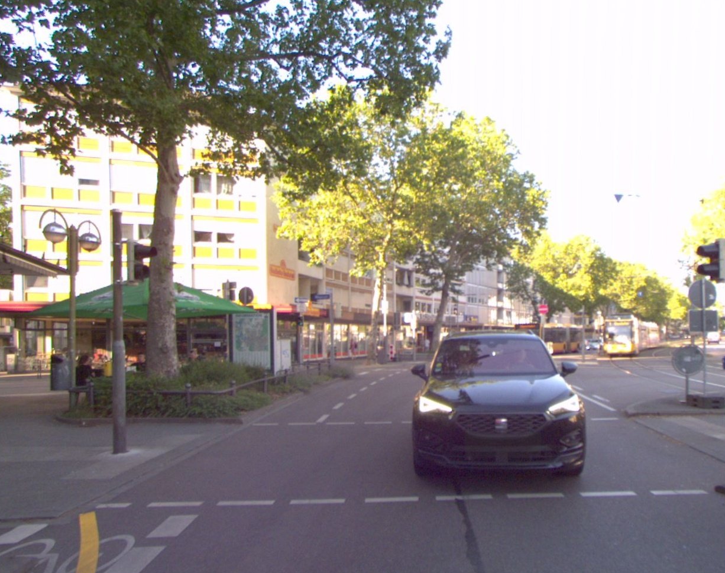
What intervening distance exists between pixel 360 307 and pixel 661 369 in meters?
28.3

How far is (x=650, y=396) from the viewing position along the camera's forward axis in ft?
43.1

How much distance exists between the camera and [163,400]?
10.4 meters

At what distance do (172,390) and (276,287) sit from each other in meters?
23.4

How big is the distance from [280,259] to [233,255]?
3.04 m

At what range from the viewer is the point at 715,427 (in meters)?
8.31

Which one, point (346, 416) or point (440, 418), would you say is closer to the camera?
point (440, 418)

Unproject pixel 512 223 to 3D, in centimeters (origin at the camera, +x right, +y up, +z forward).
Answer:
(1208, 488, 4219)

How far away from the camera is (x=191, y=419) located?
10208 mm

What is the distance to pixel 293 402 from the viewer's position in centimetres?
1354

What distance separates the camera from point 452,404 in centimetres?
552

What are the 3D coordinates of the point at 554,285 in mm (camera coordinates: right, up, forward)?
(25458, 111, 68622)

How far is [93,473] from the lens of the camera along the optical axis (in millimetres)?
7072

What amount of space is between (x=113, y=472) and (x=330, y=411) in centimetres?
555

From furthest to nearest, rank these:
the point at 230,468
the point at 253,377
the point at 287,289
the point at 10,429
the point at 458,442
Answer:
the point at 287,289, the point at 253,377, the point at 10,429, the point at 230,468, the point at 458,442

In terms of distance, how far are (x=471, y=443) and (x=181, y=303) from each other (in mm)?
10713

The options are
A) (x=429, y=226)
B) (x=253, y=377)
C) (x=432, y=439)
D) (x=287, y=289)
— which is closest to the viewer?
(x=432, y=439)

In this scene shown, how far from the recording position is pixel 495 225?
42.2 meters

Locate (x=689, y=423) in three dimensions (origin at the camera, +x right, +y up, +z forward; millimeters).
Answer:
(5888, -2423, 8831)

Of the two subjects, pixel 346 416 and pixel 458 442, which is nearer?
pixel 458 442

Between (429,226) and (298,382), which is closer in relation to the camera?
(298,382)

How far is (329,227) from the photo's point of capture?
3098 centimetres

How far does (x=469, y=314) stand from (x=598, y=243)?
24.4m
